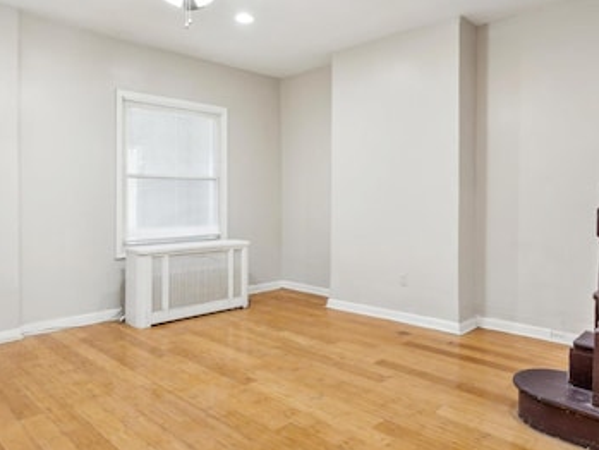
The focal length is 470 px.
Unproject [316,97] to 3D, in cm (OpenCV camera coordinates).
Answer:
(21, -170, 615)

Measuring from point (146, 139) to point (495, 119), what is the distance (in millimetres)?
3631

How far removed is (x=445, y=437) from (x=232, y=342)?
2.06m

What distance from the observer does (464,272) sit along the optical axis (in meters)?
4.53

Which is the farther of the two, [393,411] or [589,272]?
[589,272]

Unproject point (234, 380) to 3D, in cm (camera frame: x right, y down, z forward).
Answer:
(-46, 105, 327)

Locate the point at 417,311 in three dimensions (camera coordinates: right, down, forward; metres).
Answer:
(1.14, 0.83, 4.74)

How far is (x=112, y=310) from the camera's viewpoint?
15.8 feet

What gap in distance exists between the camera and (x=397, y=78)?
480 centimetres

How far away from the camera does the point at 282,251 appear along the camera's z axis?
666cm

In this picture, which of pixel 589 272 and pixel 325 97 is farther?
pixel 325 97

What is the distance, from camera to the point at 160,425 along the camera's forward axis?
8.55ft

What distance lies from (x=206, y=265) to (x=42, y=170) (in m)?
1.90

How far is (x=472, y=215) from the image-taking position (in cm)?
468

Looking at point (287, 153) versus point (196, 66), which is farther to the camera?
point (287, 153)

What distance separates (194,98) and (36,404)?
3.74 m

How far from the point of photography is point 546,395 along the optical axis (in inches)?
103

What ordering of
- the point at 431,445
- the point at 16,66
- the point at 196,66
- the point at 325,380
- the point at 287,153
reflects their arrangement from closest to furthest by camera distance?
1. the point at 431,445
2. the point at 325,380
3. the point at 16,66
4. the point at 196,66
5. the point at 287,153

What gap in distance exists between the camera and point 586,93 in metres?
4.03

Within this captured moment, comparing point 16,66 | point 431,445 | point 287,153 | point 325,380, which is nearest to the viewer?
point 431,445

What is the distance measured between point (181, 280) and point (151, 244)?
2.10ft

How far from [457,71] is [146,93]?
3206 millimetres

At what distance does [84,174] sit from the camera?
459cm
